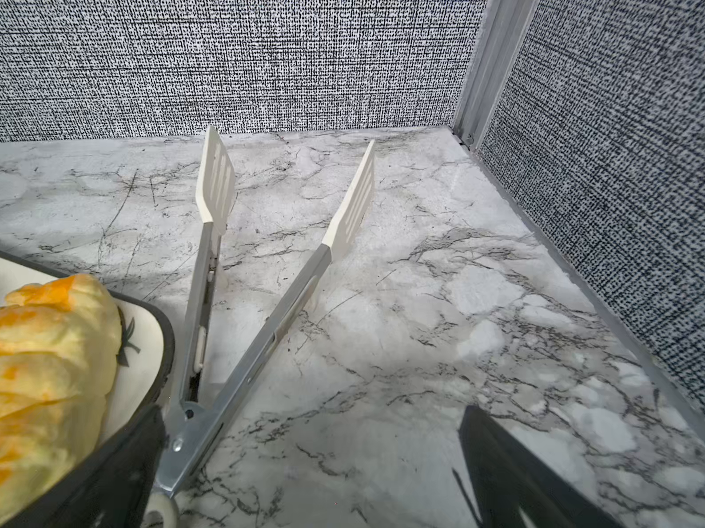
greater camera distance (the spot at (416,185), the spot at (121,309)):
the spot at (416,185)
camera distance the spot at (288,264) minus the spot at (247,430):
79 millimeters
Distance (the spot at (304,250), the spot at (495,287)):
154 millimeters
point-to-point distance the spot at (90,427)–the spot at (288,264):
152 millimeters
